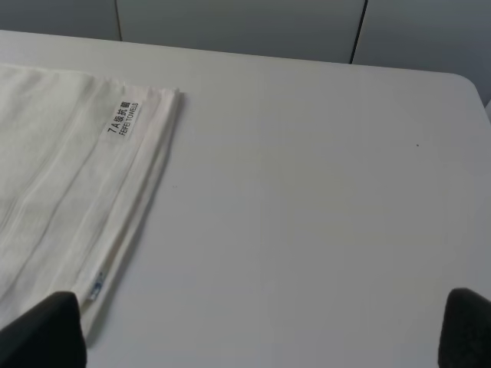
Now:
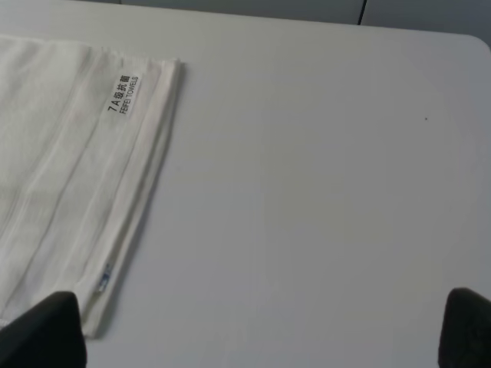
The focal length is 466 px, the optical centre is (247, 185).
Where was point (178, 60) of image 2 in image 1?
[177, 90]
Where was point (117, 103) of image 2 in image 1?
[117, 125]
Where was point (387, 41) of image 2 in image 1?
[374, 78]
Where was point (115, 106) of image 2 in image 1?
[115, 128]
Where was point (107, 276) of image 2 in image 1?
[99, 285]
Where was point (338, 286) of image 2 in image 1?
[337, 297]
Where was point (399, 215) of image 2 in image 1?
[395, 230]
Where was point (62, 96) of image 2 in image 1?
[63, 118]
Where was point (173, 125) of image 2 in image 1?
[171, 146]
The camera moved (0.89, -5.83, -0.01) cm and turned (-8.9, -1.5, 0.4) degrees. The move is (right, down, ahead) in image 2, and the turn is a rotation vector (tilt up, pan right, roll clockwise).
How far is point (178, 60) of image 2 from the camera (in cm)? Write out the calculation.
Match in image 1: (177, 90)
Lens distortion: small
Without the rotation = (177, 90) rotated by (8.9, 1.5, -0.4) degrees = (186, 12)
Disparity in y = 12 - 60 = -48 px
Pixels from centre = 12 - 185 = -173 px
Depth = (focal length * move down - pixels from centre * move ahead) / disparity = (466 * (-5.83) - (-173) * (-0.01)) / (-48) = (-2716.78 - 1.73) / (-48) = -2718.51 / (-48) = 56.6 cm
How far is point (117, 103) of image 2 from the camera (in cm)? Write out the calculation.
Match in image 1: (117, 125)
Lens distortion: small
Without the rotation = (117, 125) rotated by (8.9, 1.5, -0.4) degrees = (125, 51)
Disparity in y = 51 - 103 = -52 px
Pixels from centre = 51 - 185 = -134 px
Depth = (focal length * move down - pixels from centre * move ahead) / disparity = (466 * (-5.83) - (-134) * (-0.01)) / (-52) = (-2716.78 - 1.34) / (-52) = -2718.12 / (-52) = 52.3 cm
